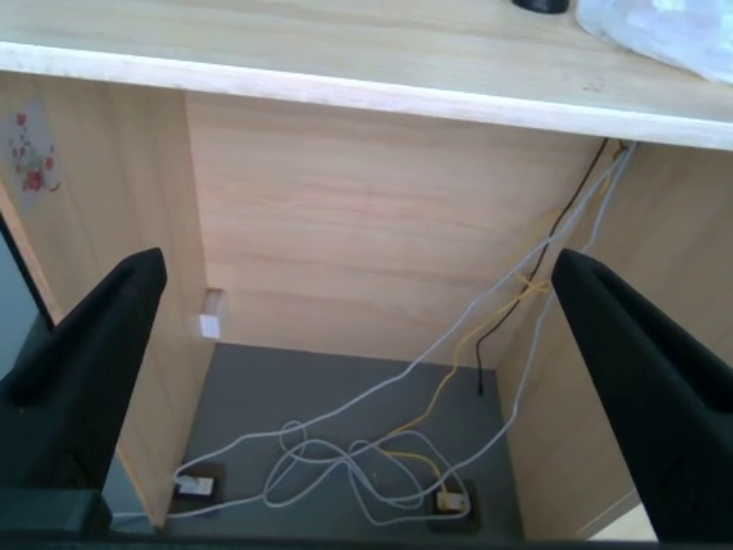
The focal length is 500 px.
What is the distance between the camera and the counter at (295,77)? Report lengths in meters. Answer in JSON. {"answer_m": 0.316}
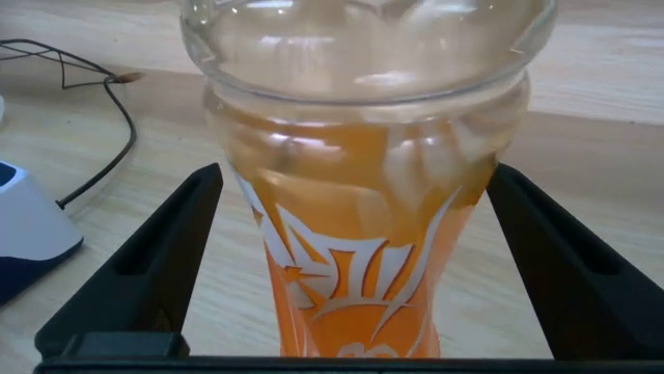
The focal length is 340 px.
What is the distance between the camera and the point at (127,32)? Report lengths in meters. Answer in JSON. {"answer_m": 0.542}
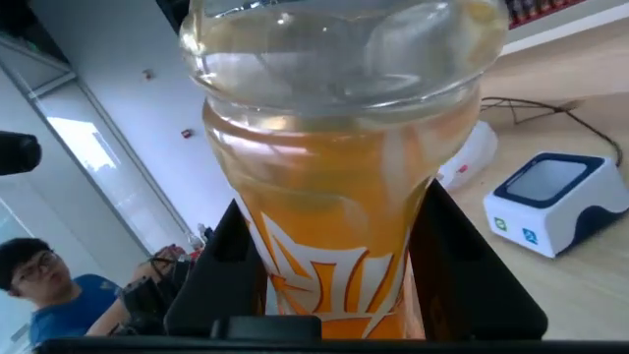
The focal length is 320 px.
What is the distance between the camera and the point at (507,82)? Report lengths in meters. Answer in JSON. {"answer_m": 0.806}
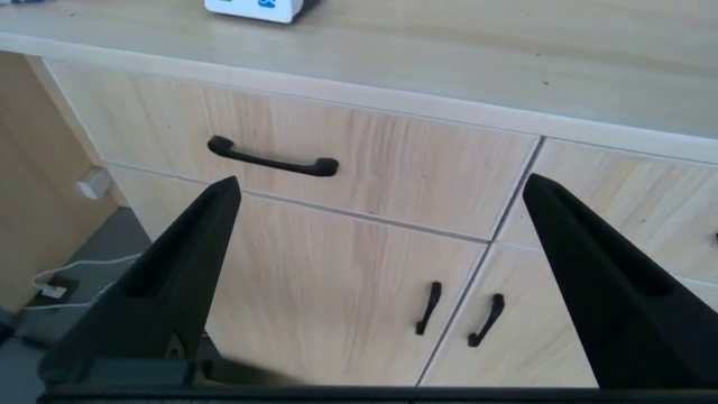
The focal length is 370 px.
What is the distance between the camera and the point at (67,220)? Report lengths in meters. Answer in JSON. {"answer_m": 1.278}
